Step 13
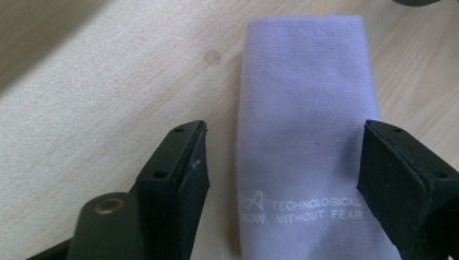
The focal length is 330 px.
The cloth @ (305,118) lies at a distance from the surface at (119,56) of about 2.7 inches.
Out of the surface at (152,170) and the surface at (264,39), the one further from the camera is the surface at (264,39).
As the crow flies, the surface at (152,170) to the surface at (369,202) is 2.2 inches.
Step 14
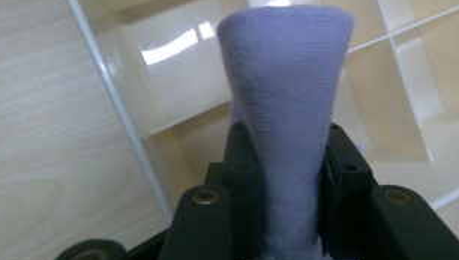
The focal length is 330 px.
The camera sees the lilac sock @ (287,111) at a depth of 3.0 inches.
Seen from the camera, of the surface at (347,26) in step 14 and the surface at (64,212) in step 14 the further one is the surface at (64,212) in step 14.
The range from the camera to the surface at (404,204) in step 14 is 2.6 inches.
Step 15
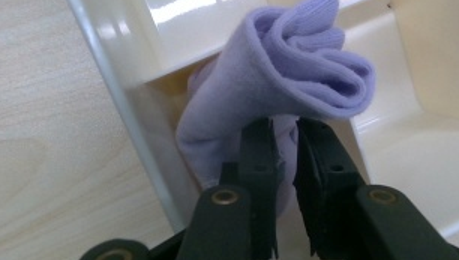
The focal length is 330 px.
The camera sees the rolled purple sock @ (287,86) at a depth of 2.8 inches.
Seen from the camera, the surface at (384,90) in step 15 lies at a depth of 6.1 inches.
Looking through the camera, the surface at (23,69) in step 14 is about 6.5 inches away.
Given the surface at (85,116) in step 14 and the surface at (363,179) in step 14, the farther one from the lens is the surface at (85,116) in step 14.
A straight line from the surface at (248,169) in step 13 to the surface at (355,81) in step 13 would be 1.5 inches long.
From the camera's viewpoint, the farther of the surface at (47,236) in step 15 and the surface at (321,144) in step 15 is the surface at (47,236) in step 15.
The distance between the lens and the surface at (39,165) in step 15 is 5.7 inches.
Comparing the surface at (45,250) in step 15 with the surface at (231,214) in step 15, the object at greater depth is the surface at (45,250) in step 15.
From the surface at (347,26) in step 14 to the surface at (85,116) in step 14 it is 5.5 inches.
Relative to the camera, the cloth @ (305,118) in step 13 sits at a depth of 3.6 inches.
